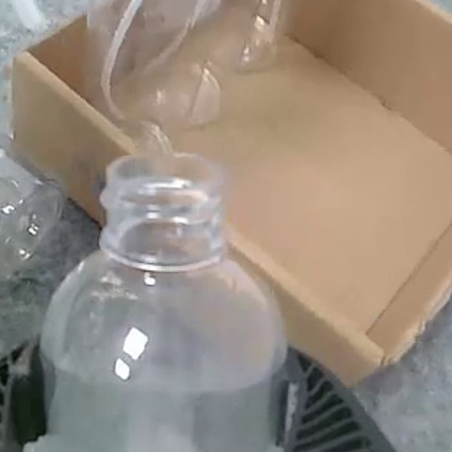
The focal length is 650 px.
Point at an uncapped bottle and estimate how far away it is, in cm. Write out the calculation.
Pixel: (154, 313)
Endpoints: (43, 372), (281, 394)
Apparent size = √((281 - 43)² + (394 - 372)²) = 239 px
Actual size ≈ 4.4 cm
Depth = focal length · actual size / apparent size = 650 · 4.4 / 239 = 12.0 cm
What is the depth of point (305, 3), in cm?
30.1
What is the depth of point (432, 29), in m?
0.273
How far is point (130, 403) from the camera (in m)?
0.112
